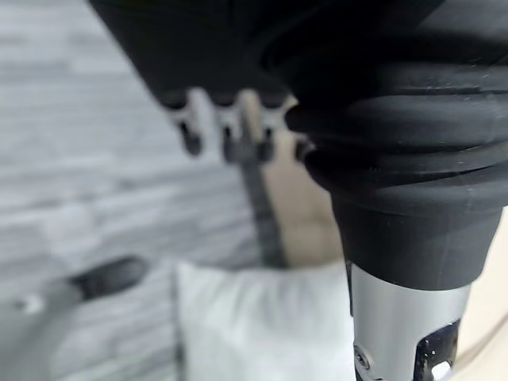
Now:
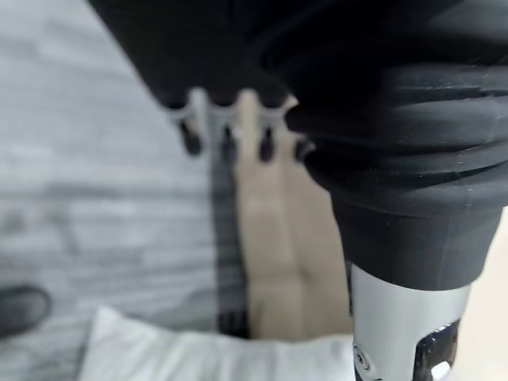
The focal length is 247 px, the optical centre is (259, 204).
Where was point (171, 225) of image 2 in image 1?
[213, 195]
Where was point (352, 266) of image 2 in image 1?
on the gripper
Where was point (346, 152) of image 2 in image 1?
on the gripper
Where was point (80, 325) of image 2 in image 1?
[167, 276]
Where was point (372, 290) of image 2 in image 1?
on the gripper
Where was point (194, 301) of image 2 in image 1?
[241, 250]
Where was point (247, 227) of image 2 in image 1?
[273, 187]
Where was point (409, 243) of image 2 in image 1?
on the gripper
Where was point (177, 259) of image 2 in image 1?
[223, 222]
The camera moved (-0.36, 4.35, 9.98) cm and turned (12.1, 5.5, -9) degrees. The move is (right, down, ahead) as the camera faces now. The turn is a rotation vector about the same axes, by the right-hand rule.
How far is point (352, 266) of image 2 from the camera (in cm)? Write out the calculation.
In image 1: it moves with the camera, so can't triangulate
Estimated depth ≈ 9.6 cm
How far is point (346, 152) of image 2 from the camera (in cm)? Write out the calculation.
In image 1: it moves with the camera, so can't triangulate
Estimated depth ≈ 7.2 cm
